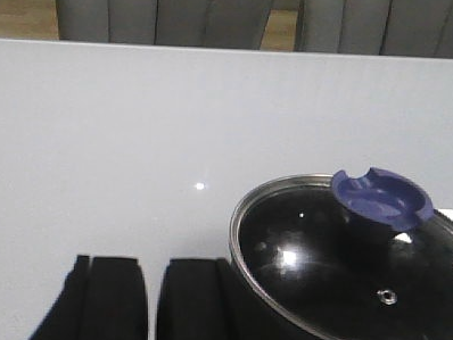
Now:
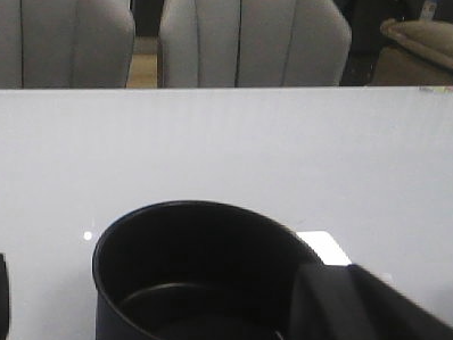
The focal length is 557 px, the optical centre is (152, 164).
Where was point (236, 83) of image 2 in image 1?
[381, 49]
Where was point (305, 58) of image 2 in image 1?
out of view
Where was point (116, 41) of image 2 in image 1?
out of view
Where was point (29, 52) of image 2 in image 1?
[164, 7]
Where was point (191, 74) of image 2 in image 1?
[333, 35]
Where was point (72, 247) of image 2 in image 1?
[203, 212]
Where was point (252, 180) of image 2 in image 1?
[398, 160]
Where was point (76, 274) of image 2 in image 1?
[207, 240]
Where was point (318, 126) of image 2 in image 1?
out of view
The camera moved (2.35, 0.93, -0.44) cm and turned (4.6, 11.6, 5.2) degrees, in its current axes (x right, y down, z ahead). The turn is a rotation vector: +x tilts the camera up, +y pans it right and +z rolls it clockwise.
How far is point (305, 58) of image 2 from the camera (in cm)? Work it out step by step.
Match in image 1: out of view, so can't triangulate
Estimated depth ~ 136.2 cm
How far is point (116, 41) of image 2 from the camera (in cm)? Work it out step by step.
Match in image 1: out of view, so can't triangulate
Estimated depth ~ 123.5 cm
